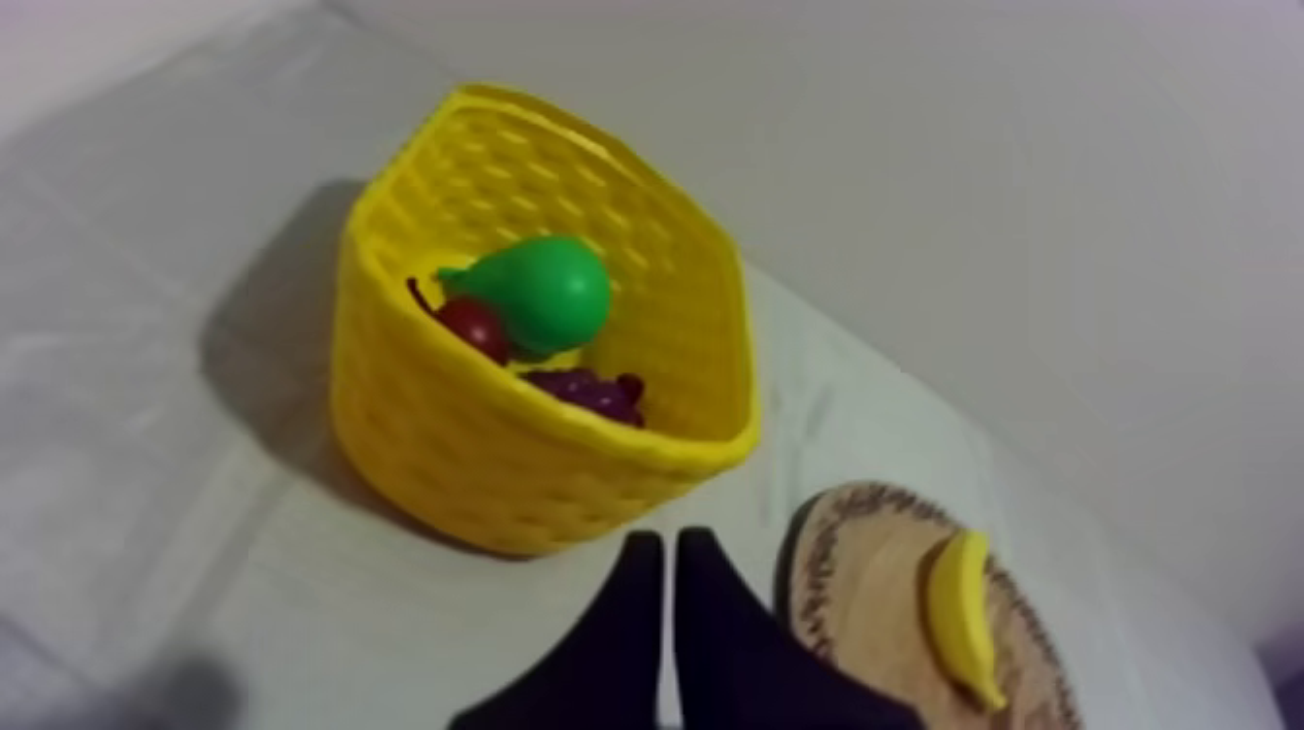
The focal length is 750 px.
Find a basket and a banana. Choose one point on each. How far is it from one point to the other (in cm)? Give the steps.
Basket: pixel (509, 466), depth ~ 25.0 cm
Banana: pixel (957, 579), depth ~ 44.7 cm
Difference in the image plane ~ 26.8 cm
Depth difference = 44.7 - 25.0 = 19.7 cm
Straight-line distance = sqrt(difference in the image plane**2 + depth difference**2) = sqrt(26.8**2 + 19.7**2) = 33.3 cm
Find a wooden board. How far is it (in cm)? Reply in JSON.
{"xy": [866, 538], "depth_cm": 45.7}
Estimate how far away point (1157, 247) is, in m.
0.601
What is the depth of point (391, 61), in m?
0.572
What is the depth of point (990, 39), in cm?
53.2
